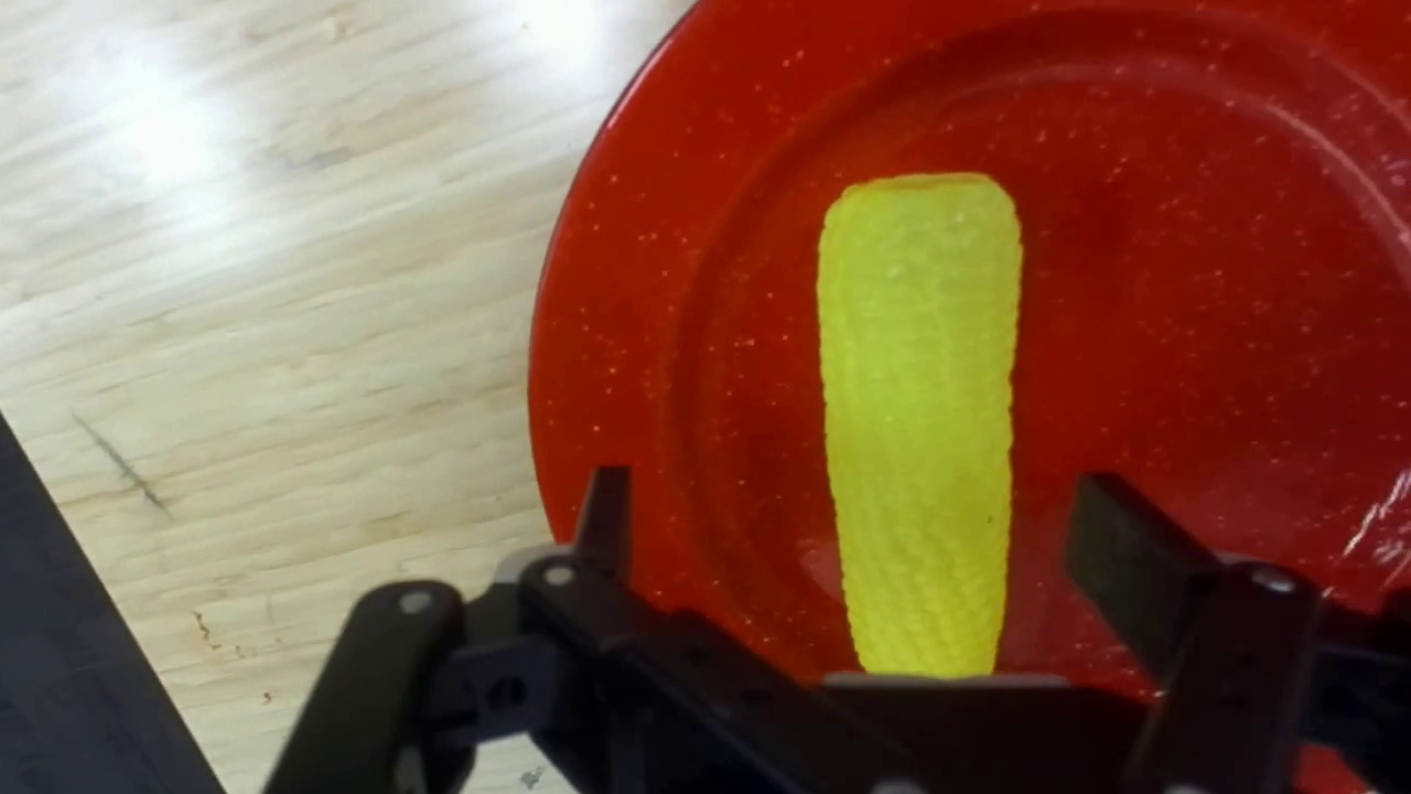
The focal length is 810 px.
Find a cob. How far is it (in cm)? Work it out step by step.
Pixel: (921, 419)
Edges: (824, 419), (1011, 427)
Apparent size = √((1011 − 824)² + (427 − 419)²) = 187 px
Actual size ≈ 4.0 cm
Distance from the camera = focal length × actual size ÷ apparent size = 810 × 4.0 ÷ 187 = 17.3 cm
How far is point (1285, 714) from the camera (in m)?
0.083
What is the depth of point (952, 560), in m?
0.179
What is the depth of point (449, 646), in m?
0.103
